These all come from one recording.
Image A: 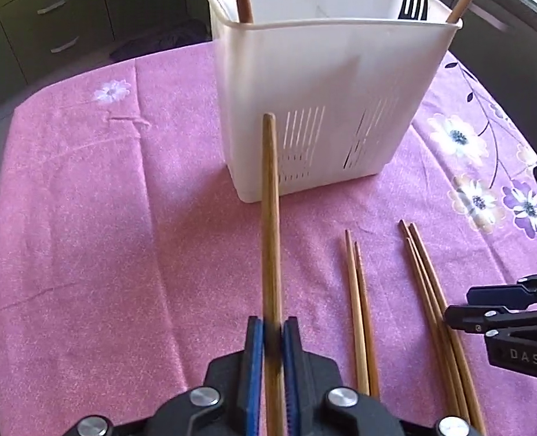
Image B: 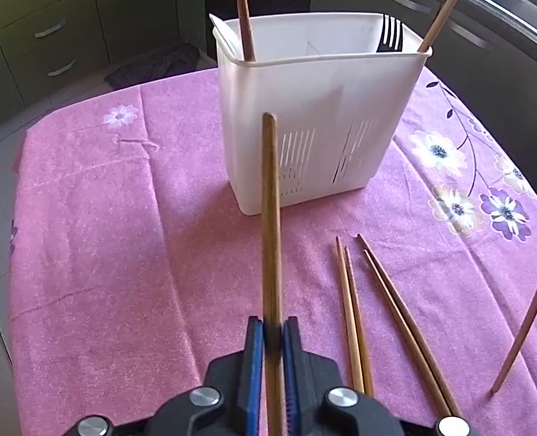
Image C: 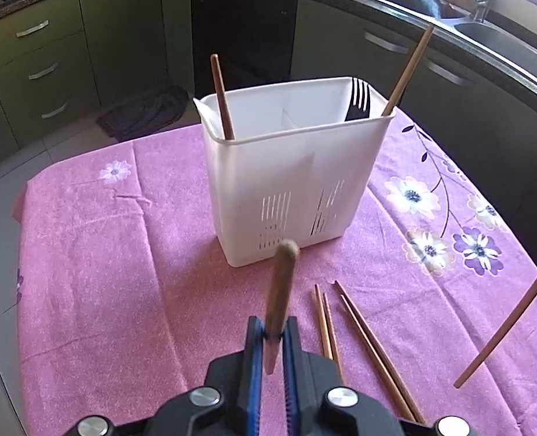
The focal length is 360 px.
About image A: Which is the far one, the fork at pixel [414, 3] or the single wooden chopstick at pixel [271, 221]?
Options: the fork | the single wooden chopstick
the fork
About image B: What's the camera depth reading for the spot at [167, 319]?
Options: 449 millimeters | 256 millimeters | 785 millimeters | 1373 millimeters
256 millimeters
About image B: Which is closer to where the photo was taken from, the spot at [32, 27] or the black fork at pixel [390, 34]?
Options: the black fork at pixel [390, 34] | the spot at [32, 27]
the black fork at pixel [390, 34]
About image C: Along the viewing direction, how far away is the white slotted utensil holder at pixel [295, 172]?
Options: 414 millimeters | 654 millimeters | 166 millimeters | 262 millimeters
262 millimeters
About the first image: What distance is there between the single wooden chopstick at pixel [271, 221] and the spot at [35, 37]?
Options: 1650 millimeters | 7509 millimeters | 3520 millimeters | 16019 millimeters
1650 millimeters
